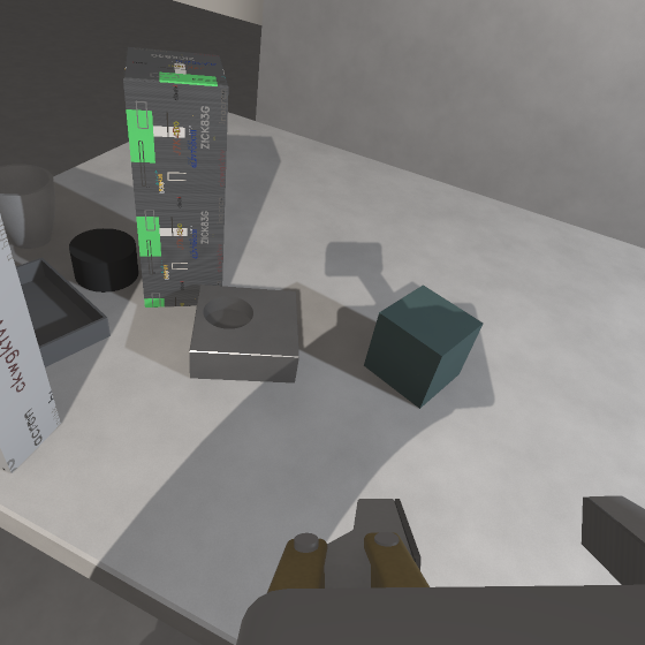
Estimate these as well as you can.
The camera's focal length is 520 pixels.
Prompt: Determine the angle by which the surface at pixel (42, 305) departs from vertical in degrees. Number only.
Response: 90

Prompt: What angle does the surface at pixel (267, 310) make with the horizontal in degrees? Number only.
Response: 0

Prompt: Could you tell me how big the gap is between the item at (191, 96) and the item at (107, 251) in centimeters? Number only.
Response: 0.5

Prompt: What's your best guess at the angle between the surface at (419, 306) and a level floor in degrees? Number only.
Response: 0

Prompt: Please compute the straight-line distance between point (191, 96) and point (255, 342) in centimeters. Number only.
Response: 15.8

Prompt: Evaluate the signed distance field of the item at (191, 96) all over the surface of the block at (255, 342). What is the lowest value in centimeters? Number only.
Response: 0.5

